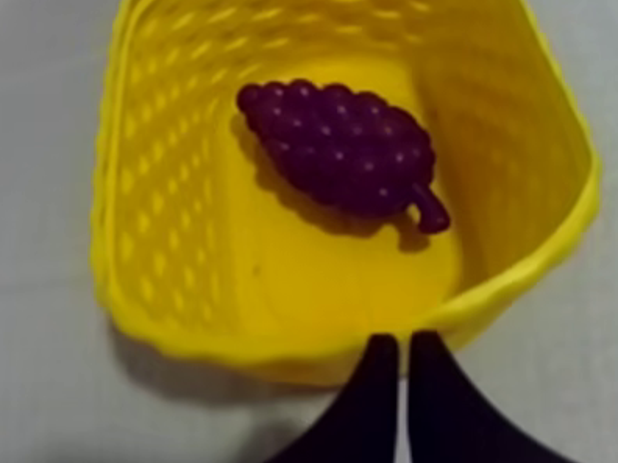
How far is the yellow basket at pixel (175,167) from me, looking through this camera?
Roughly 31.2 cm from the viewpoint.
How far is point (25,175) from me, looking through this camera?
Roughly 39.9 cm from the viewpoint.
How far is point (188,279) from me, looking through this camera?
Roughly 28.8 cm from the viewpoint.
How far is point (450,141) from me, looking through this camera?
Roughly 33.7 cm from the viewpoint.
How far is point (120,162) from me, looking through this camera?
Roughly 26.0 cm from the viewpoint.
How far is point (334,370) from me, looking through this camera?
Roughly 20.3 cm from the viewpoint.
